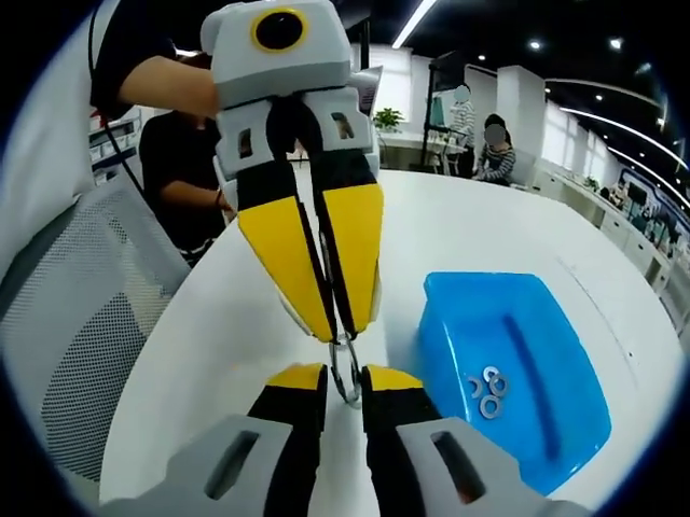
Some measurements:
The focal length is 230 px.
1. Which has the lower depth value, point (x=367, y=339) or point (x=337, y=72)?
Point (x=337, y=72).
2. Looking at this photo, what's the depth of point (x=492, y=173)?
Around 1576 millimeters.
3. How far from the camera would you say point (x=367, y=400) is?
Around 82 millimeters.
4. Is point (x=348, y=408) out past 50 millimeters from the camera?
Yes.
